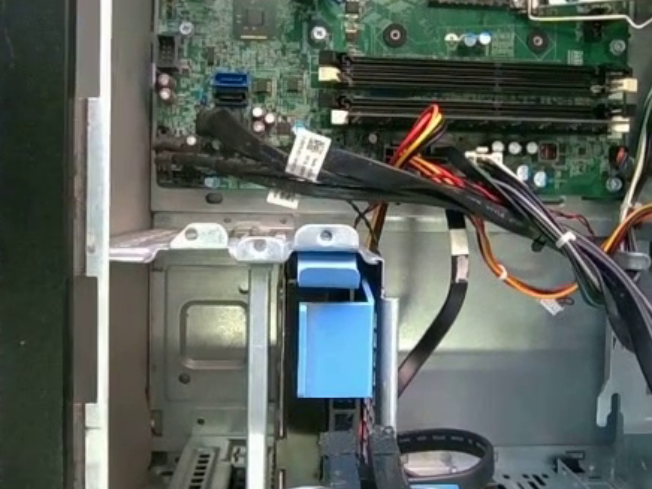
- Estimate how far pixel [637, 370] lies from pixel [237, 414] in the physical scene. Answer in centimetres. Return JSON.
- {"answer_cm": 19.7}
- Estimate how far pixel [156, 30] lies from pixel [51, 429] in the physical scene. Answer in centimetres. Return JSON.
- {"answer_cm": 20.9}
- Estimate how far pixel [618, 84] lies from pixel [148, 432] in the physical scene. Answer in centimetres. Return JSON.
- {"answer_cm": 29.3}
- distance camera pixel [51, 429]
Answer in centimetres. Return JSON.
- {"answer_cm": 14.3}
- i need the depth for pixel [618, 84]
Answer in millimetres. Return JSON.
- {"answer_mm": 290}
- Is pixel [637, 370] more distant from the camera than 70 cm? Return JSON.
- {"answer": false}
